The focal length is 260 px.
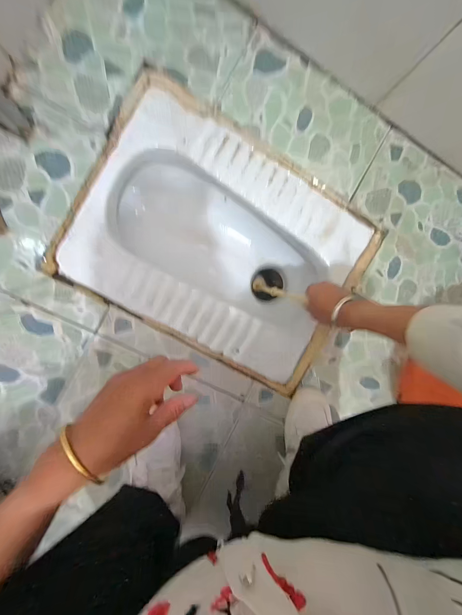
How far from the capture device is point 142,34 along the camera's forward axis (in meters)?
0.421

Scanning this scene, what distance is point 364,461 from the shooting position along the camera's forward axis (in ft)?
1.159

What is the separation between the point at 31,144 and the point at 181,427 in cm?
53.1

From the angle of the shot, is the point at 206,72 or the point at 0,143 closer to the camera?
the point at 0,143

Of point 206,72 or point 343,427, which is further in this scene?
point 206,72

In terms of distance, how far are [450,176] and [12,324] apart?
2.839 feet

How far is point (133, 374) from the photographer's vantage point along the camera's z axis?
0.807ft

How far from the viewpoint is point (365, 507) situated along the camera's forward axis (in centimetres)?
33.1

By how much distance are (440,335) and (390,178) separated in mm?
394

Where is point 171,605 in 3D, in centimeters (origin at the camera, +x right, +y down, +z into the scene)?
(-3.5, 17.8, 15.5)

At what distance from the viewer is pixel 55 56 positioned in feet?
1.331

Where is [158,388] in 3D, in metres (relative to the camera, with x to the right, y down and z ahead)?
(-0.070, 0.079, 0.250)

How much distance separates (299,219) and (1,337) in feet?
1.858

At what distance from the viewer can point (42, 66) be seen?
0.405 meters

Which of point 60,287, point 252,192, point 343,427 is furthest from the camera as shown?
point 252,192

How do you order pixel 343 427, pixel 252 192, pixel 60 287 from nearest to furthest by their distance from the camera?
pixel 343 427 < pixel 60 287 < pixel 252 192

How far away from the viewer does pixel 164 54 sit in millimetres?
431

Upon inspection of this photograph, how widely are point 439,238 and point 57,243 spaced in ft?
2.395

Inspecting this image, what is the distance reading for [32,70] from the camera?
40.3 cm

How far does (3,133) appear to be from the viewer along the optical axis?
1.310ft

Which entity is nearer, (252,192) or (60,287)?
(60,287)

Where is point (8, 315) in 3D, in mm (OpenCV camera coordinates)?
(-368, 13, 428)

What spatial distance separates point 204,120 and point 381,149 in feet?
1.124
